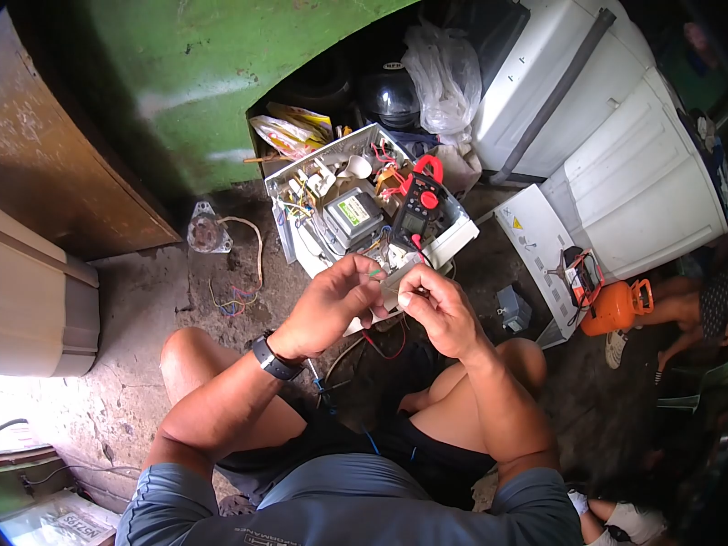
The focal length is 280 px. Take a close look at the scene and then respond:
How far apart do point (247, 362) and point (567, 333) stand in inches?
33.55

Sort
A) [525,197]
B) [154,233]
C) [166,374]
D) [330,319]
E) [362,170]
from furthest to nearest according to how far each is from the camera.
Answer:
[525,197] > [154,233] > [362,170] > [166,374] > [330,319]

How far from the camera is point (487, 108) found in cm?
67.8

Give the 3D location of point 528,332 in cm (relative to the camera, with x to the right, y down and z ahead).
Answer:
(63.1, 22.6, 91.9)

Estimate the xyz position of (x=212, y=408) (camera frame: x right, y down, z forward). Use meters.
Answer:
(-0.181, 0.167, 0.275)

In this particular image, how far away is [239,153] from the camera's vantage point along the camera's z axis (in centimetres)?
63.3

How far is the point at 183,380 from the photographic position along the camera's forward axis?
1.094 feet

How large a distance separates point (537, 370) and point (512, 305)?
1.779ft

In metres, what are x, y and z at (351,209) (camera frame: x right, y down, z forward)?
(-0.019, -0.098, 0.426)

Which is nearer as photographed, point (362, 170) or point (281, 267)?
point (362, 170)

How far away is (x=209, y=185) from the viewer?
732 mm

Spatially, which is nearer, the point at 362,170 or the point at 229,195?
the point at 362,170

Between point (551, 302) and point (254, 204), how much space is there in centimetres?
98.5

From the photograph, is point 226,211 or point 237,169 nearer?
point 237,169

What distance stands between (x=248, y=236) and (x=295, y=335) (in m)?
0.67

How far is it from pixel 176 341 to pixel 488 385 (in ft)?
1.47

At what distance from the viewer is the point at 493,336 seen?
91.0 centimetres

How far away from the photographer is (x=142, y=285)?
758 millimetres

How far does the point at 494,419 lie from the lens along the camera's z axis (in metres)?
0.32

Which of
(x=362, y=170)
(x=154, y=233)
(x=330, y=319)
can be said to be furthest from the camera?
(x=154, y=233)

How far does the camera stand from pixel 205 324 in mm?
753

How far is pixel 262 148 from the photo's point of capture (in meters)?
0.69

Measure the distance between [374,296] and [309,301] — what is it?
0.241 ft
